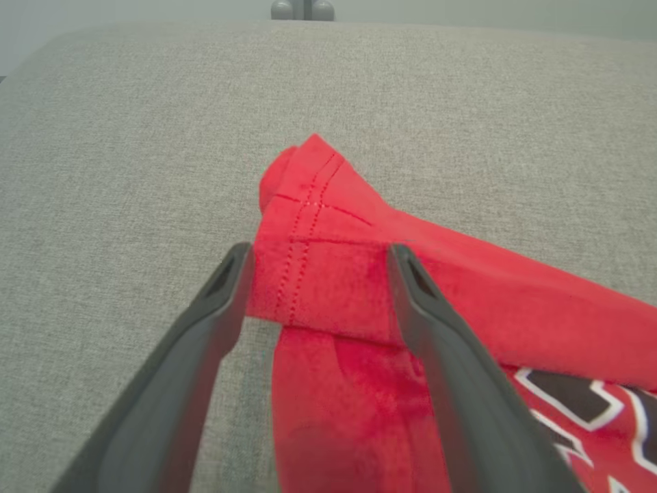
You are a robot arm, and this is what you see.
Input: does the spot at pixel <66, 409> sit closer to the lens than the spot at pixel <624, 100> does
Output: Yes
Input: So how far is the spot at pixel <161, 70> from the spot at pixel <624, 100>?
Output: 0.295 metres
Input: How far is the spot at pixel <497, 86> from where the picture was taken?
Output: 0.195 metres
Input: The spot at pixel <504, 179> vs the spot at pixel <632, 46>: is the first one nearer the camera?
Output: Yes
Input: Pick the farther one: the spot at pixel <0, 330> or the spot at pixel <161, 70>.
Output: The spot at pixel <161, 70>
Input: In the actual world, the spot at pixel <504, 179> is how far from the spot at pixel <632, 46>?
Output: 0.166 metres
